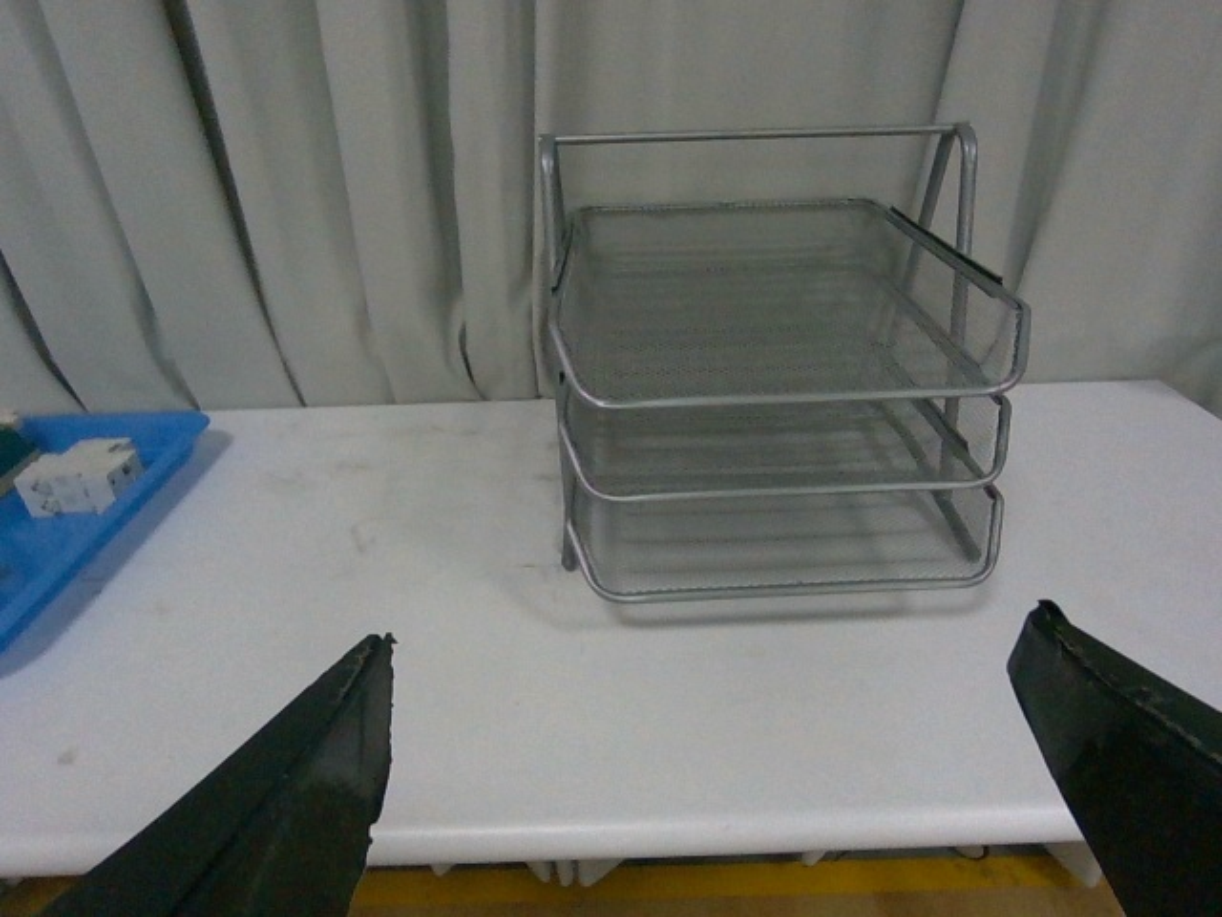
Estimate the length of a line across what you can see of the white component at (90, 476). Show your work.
Actual span ~ 9.4 cm
Edges: (23, 501), (138, 459)
Span in pixels = sqrt((138 - 23)**2 + (501 - 459)**2) = 122 px
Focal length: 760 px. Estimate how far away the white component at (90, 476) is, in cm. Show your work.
Depth = focal length * actual span / span in pixels = 760 * 9.4 / 122 = 58.6 cm
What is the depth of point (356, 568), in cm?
54.7
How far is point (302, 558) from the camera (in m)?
0.558
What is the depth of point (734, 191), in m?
0.646
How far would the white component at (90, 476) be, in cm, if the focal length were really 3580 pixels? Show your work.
Depth = focal length * actual span / span in pixels = 3580 * 9.4 / 122 = 275.8 cm
